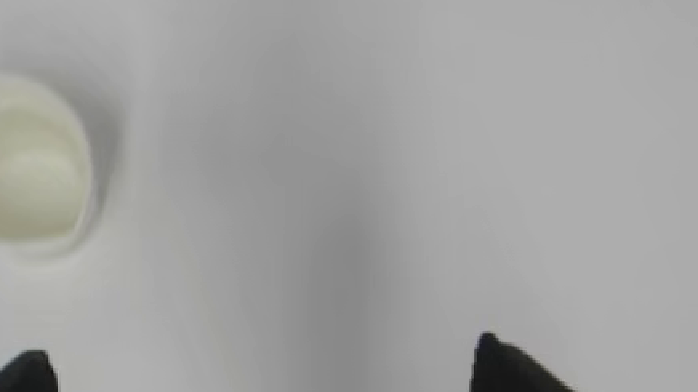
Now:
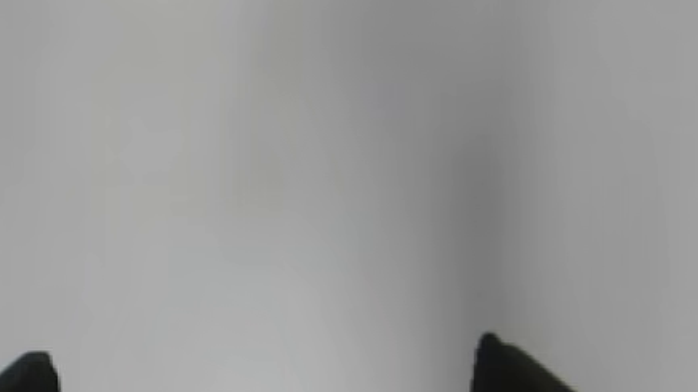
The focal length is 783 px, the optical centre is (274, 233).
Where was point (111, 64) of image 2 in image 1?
out of view
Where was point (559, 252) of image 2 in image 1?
out of view
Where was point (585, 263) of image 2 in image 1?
out of view
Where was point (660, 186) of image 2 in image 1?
out of view
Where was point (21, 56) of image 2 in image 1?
out of view
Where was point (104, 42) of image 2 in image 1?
out of view
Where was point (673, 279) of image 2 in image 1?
out of view
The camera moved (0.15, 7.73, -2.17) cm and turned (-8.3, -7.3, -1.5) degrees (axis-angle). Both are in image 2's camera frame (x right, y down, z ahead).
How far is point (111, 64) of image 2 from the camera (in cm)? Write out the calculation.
In image 1: out of view, so can't triangulate
Estimated depth ≈ 41.6 cm
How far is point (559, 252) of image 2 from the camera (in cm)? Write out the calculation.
In image 1: out of view, so can't triangulate
Estimated depth ≈ 40.4 cm
